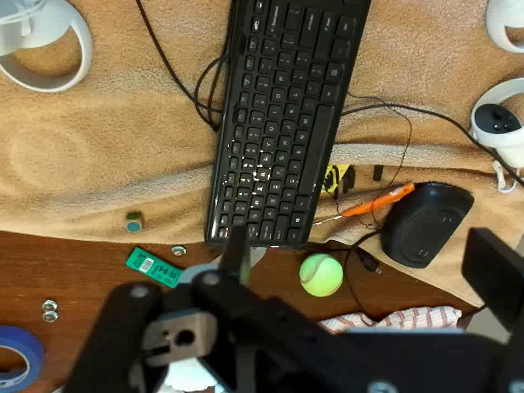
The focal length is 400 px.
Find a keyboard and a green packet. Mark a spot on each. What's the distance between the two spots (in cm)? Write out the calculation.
Keyboard: at (297, 37), depth ≈ 42.3 cm
Green packet: at (144, 262), depth ≈ 55.6 cm
Offset across the image ≈ 33.2 cm
Depth offset = 55.6 − 42.3 = 13.3 cm
Distance = √(offset across the image² + depth offset²) = √(33.2² + 13.3²) = 35.8 cm
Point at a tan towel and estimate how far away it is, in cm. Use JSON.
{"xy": [49, 161], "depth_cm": 47.5}
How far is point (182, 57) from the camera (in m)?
0.440
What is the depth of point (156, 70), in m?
0.440
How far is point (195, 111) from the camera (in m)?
0.469
